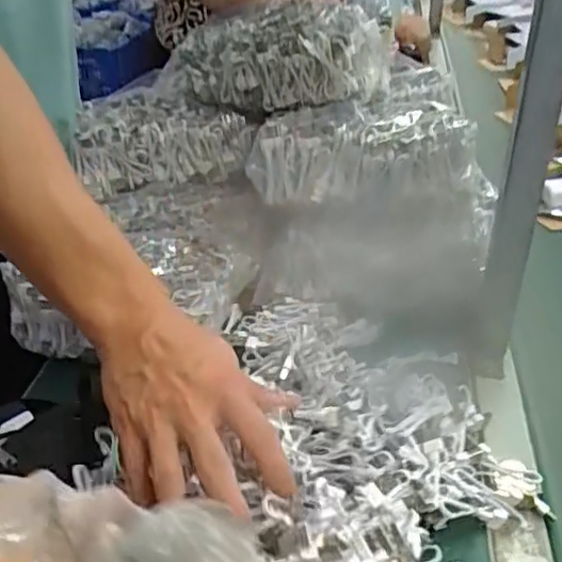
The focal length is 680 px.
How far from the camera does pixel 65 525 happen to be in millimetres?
273

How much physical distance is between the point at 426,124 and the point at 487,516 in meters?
0.36

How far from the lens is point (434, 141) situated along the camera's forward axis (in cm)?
64.9

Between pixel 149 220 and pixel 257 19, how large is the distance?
22.9cm

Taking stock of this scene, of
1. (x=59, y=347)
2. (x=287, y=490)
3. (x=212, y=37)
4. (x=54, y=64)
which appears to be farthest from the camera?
(x=54, y=64)

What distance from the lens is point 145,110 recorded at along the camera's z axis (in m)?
0.74

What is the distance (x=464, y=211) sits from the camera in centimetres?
66.4

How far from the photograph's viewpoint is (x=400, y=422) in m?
0.50

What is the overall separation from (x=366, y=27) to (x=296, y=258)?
232 mm

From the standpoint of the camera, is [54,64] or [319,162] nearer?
[319,162]

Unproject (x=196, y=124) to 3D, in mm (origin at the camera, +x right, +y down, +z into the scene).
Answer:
(-89, -165, 730)

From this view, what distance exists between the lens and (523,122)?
0.52 meters

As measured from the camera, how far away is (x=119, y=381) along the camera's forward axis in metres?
0.42

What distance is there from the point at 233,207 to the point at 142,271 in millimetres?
296

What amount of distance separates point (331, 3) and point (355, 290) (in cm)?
27.9

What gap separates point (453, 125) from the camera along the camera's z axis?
65.1cm

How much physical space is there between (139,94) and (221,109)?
92 mm

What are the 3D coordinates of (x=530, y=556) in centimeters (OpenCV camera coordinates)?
(17.3, 19.1, 46.5)

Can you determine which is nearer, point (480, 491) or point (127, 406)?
point (127, 406)

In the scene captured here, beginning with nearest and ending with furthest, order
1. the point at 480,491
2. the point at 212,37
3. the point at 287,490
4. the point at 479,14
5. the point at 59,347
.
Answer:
the point at 287,490 < the point at 480,491 < the point at 59,347 < the point at 212,37 < the point at 479,14

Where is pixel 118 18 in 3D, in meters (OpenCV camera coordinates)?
(-0.637, -1.030, 2.738)

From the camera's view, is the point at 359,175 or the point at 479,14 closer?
the point at 359,175

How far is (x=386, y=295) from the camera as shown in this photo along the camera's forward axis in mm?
657
